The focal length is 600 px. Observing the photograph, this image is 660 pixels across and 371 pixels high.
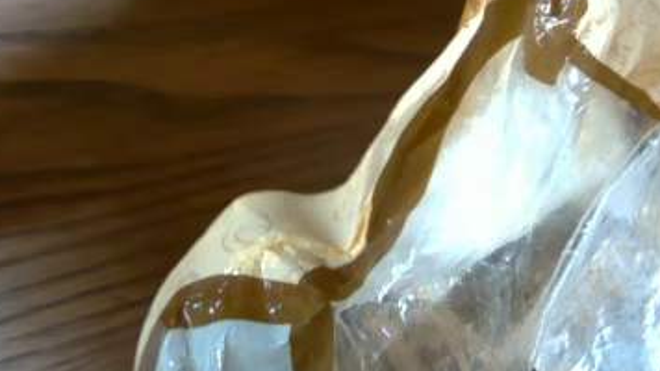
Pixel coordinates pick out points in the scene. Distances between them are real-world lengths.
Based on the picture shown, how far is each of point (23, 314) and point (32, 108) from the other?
0.037 metres

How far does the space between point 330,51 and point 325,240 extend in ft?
0.233

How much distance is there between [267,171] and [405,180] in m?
0.057

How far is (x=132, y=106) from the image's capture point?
0.109m

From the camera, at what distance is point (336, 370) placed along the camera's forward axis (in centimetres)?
7.6

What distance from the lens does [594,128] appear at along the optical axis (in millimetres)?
105

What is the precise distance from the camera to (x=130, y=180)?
114 mm

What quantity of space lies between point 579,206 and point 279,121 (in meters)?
0.066

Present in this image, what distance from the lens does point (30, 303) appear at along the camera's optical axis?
10.7 cm

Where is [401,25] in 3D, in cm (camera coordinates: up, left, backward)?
(4.2, -1.9, -15.7)

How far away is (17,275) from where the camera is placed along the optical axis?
10.4cm

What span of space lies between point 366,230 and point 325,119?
0.067 m

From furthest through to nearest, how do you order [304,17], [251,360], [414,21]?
1. [414,21]
2. [304,17]
3. [251,360]

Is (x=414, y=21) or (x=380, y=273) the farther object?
(x=414, y=21)

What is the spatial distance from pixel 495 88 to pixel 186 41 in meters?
0.058

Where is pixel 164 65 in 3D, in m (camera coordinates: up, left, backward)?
(0.022, 0.030, -0.111)

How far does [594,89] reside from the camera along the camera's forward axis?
10.3 cm

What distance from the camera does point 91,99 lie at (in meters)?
0.103

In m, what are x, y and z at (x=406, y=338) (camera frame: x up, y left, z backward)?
(-0.021, -0.011, -0.082)

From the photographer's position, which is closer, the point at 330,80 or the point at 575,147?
the point at 575,147

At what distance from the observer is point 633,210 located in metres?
0.116

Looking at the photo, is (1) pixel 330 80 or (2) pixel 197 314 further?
(1) pixel 330 80

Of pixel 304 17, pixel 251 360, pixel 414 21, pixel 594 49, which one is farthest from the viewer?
pixel 414 21
